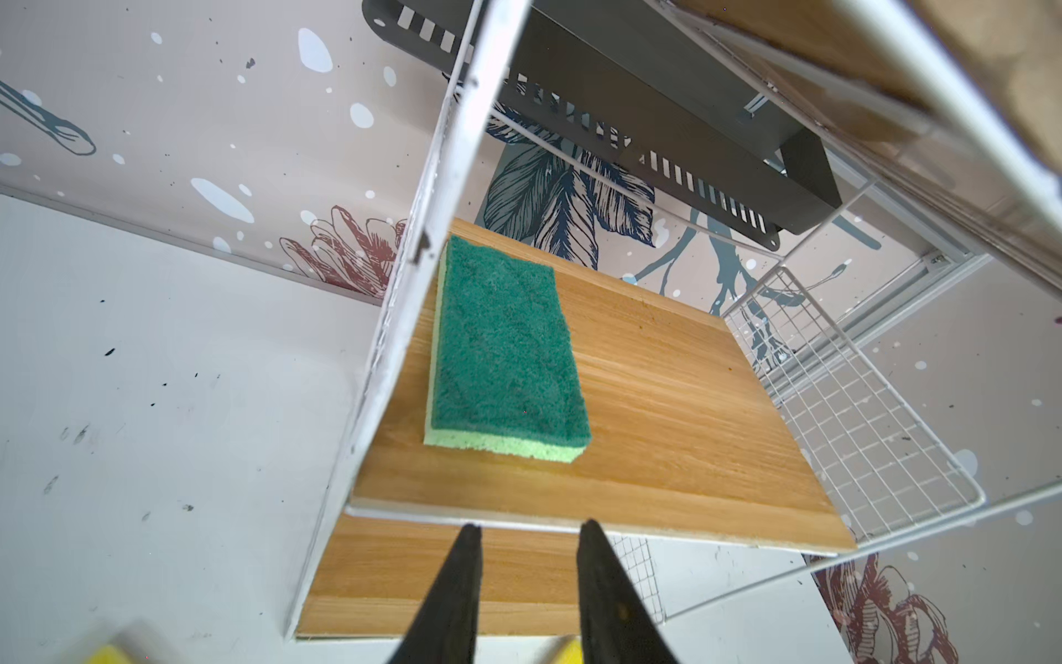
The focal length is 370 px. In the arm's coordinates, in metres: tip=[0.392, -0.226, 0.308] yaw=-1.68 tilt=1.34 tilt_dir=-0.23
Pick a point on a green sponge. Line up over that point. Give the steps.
Green sponge: at (506, 404)
Going straight down, the gripper lands: below the image
Gap right in the image ≈ 0.006 m
Gap up in the image ≈ 0.062 m
Image right, in the arm's axes = (cos(yaw), sin(yaw)) = (cos(-1.68), sin(-1.68)) = (-0.109, -0.994)
Image up, in the arm's axes = (-sin(yaw), cos(yaw)) = (0.994, -0.109)
Move = gap right × image right + gap up × image up = 0.006 × (-0.109, -0.994) + 0.062 × (0.994, -0.109) = (0.061, -0.013) m
Target = tip + move = (0.392, -0.226) + (0.061, -0.013) = (0.453, -0.239) m
Length of the move = √(0.061² + (-0.013)²) = 0.062 m
Lined up before moving (within 0.02 m)? 0.062 ≥ 0.02, so no
